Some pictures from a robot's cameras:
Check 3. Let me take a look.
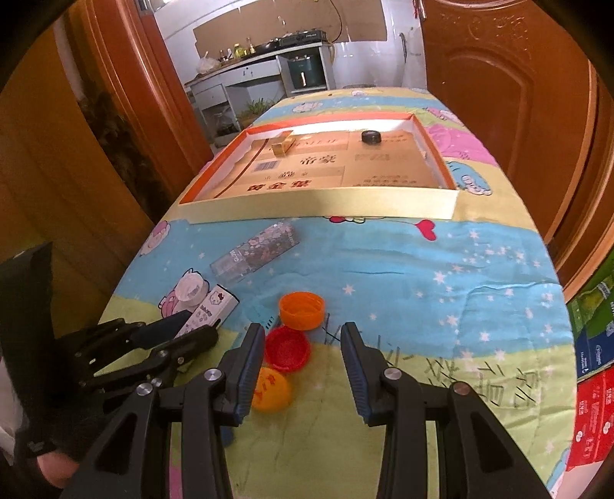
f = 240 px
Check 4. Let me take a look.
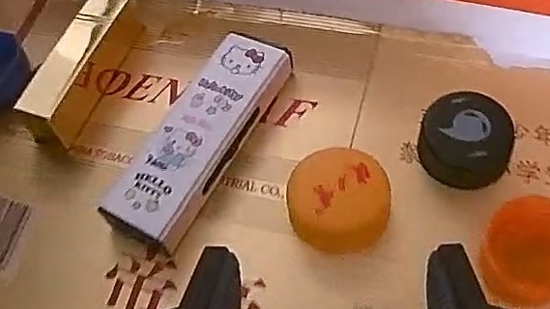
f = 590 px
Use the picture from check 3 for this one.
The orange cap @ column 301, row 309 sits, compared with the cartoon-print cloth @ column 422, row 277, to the left in the photo.
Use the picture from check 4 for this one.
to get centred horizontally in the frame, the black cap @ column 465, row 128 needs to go left.
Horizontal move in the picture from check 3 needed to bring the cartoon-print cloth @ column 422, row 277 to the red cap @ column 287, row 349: left.
